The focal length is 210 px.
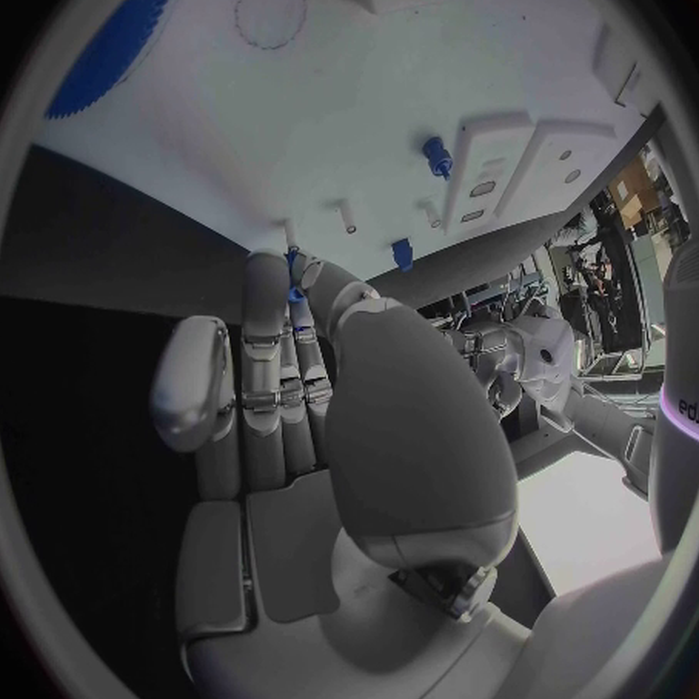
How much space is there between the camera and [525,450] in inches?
86.80

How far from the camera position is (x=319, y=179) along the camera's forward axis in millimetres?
102

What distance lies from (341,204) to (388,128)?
54mm

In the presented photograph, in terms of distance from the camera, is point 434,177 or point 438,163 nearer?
point 438,163

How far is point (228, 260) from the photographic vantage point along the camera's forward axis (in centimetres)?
14.4

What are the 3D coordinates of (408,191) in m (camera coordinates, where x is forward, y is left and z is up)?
(0.132, -0.044, 0.093)

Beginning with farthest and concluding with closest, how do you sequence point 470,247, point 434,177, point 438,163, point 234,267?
point 470,247, point 234,267, point 434,177, point 438,163

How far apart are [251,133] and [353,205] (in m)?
0.08

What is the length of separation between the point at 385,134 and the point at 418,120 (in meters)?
0.02

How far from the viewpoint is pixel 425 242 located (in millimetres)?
214

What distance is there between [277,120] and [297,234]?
80 mm

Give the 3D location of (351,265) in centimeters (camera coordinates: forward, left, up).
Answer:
(22.1, -0.3, 7.4)

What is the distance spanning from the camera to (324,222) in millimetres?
140

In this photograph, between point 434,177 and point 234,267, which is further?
point 234,267

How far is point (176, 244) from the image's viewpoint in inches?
3.95

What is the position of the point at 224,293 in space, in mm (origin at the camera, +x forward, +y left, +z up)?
(181, 125, 44)

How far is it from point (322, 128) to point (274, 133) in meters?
0.02

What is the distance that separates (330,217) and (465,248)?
23.1cm

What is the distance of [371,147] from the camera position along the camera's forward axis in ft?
0.30

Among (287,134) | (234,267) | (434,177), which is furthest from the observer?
(234,267)

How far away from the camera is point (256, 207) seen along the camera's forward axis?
10.4 centimetres

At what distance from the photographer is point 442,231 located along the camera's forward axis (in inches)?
7.83

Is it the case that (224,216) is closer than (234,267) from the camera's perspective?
Yes
